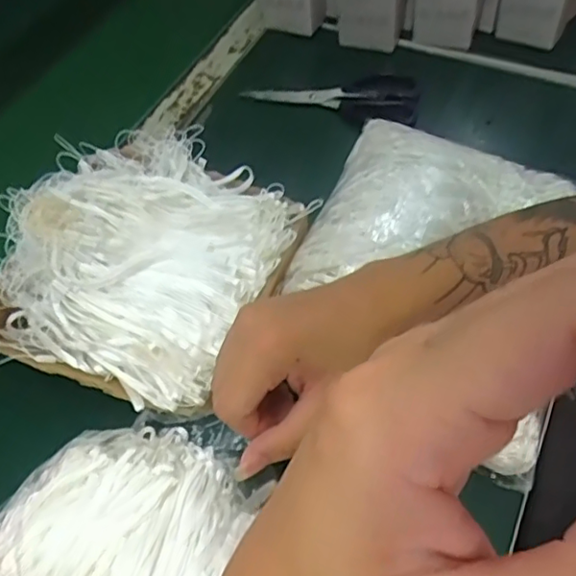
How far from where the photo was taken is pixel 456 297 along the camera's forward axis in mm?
382

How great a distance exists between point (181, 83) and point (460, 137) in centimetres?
29.5

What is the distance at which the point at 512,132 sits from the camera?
22.67 inches

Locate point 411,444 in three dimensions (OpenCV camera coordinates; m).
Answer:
(0.022, 0.028, 0.105)

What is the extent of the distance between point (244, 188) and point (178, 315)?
0.403 ft

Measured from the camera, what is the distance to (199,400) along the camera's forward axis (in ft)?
1.264

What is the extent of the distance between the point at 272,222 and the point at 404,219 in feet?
0.334

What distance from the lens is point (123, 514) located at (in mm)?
381

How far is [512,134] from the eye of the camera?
1.889ft

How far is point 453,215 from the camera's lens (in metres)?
0.459

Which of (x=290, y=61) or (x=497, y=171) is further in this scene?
(x=290, y=61)

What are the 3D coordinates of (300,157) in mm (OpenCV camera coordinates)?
(14, -139, 639)

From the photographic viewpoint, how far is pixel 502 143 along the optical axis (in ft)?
1.883

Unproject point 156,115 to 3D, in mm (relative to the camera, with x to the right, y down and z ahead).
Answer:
(-133, -174, 604)

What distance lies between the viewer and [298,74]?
61.7 cm

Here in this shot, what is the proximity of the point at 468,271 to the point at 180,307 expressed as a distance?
0.198 meters

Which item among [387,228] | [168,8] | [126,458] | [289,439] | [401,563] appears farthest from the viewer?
[168,8]

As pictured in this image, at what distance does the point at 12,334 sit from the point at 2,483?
4.21 inches

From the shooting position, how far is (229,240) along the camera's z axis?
1.451ft

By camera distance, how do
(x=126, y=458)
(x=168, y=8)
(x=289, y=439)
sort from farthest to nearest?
(x=168, y=8) > (x=126, y=458) > (x=289, y=439)

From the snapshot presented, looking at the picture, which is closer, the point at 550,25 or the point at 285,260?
the point at 285,260

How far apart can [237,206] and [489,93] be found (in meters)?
0.305
